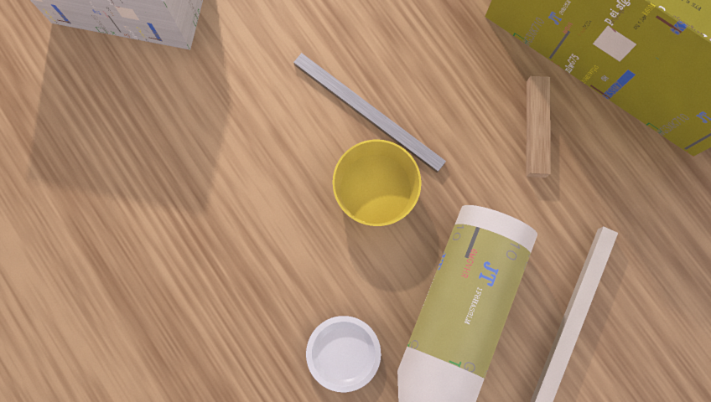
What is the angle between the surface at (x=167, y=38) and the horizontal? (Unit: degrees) 90
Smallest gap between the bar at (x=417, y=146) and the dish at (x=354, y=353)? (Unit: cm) 12.9
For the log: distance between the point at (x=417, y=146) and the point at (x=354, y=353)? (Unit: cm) 16.6
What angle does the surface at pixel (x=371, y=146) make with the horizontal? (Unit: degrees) 80
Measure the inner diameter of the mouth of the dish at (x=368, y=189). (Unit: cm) 6.3
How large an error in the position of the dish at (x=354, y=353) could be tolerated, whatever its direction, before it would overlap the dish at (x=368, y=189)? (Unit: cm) 6.9
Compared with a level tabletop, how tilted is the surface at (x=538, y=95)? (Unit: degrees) 0
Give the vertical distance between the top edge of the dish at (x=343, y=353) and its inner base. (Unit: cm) 0.7
